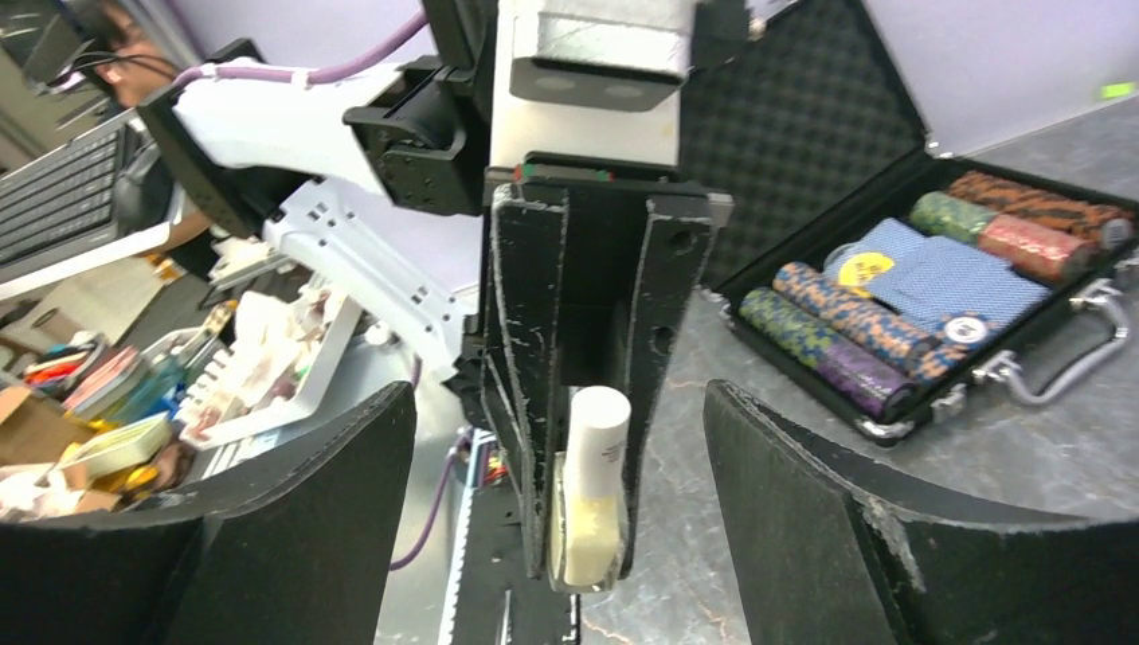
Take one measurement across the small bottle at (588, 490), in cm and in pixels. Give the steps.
Actual span ≈ 2.2 cm
Edges: (553, 488), (623, 492)
Apparent span = √((623 - 553)² + (492 - 488)²) = 70 px
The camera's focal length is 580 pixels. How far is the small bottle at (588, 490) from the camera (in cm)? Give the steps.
Depth = focal length · actual span / apparent span = 580 · 2.2 / 70 = 18.2 cm
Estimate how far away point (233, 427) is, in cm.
82.2
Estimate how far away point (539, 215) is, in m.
0.165
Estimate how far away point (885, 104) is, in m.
0.605
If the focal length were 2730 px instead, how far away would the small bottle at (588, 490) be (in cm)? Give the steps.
Depth = focal length · actual span / apparent span = 2730 · 2.2 / 70 = 85.8 cm
